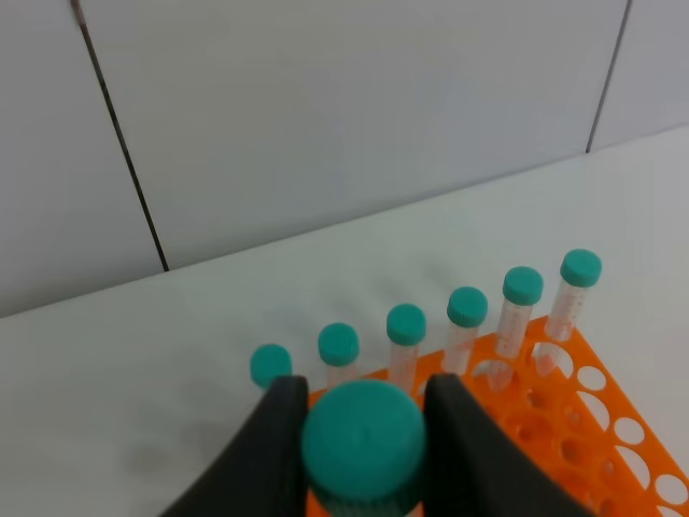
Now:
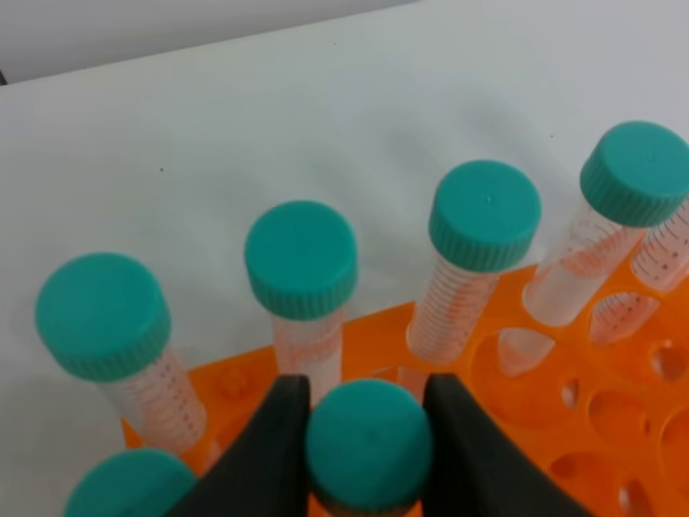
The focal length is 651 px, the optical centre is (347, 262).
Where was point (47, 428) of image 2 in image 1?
hidden
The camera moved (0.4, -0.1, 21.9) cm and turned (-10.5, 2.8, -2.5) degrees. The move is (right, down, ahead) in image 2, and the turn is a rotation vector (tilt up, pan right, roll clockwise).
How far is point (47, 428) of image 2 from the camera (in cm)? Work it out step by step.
Same point in image 1: hidden, so can't triangulate
Depth: about 23.7 cm
